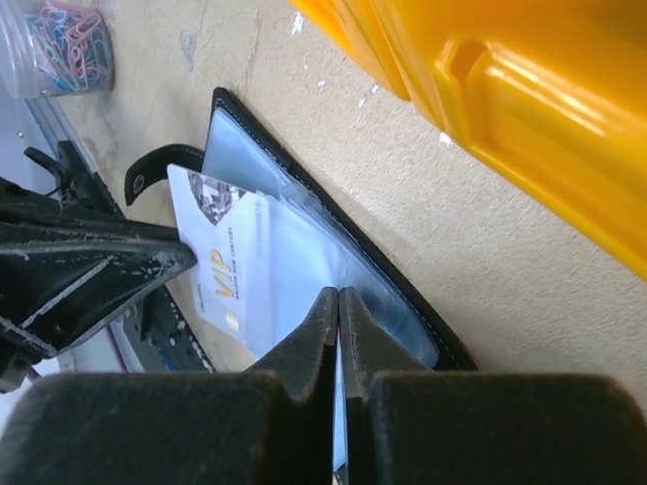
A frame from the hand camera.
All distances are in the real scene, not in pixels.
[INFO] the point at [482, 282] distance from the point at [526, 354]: 22 mm
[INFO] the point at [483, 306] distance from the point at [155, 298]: 282 mm
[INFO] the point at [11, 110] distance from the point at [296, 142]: 584 mm
